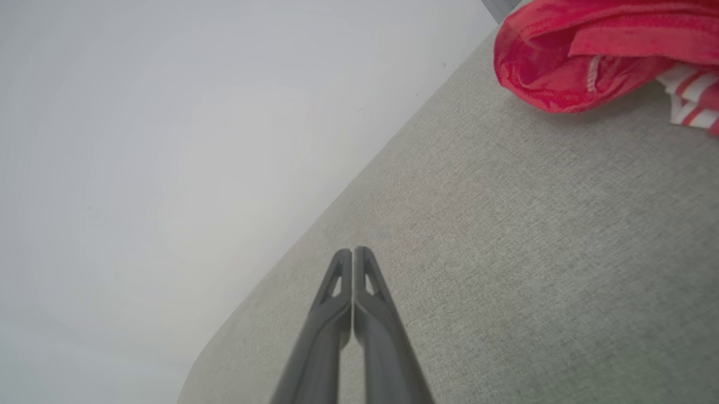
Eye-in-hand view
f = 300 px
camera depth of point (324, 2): 19.5 in
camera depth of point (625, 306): 5.0 in
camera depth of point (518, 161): 8.3 in
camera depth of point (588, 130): 7.1 in
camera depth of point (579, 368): 5.1 in
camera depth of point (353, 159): 24.8 in
